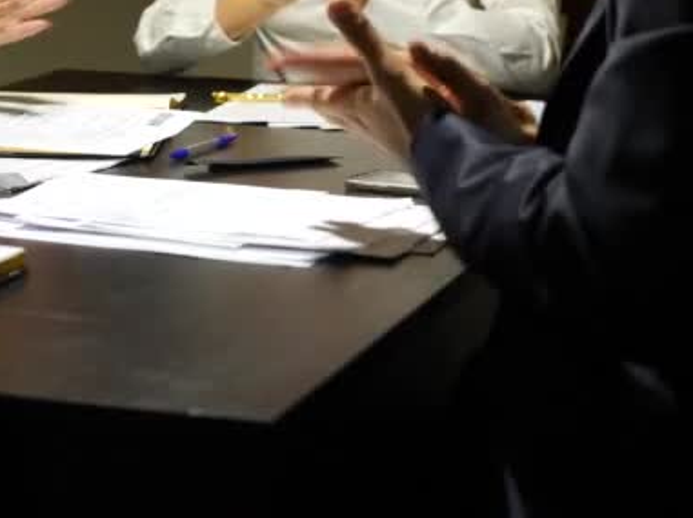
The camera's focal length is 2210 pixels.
* **estimated depth of the blue pen seen at column 202, row 148 (m):** 1.69
